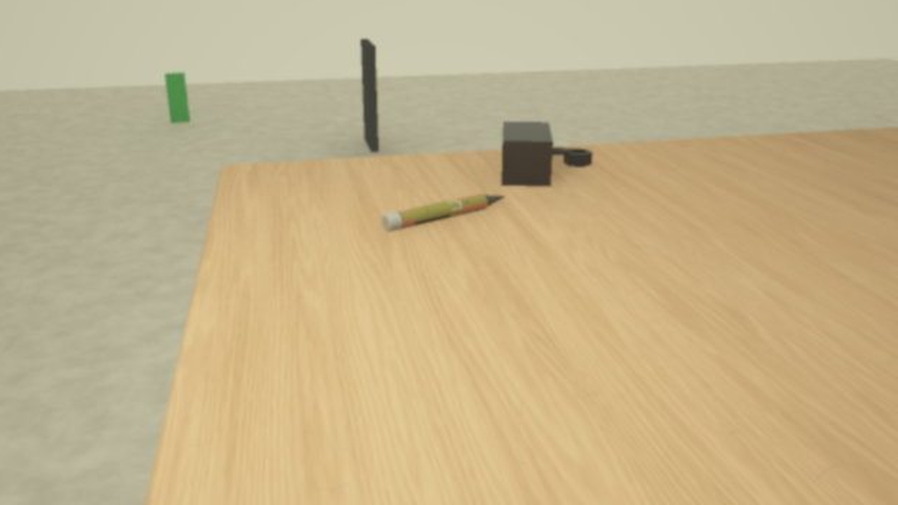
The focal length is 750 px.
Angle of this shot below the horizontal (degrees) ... 23
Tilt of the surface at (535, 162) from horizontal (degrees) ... 90
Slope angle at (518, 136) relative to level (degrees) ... 2
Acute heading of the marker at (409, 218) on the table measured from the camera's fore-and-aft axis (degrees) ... 55
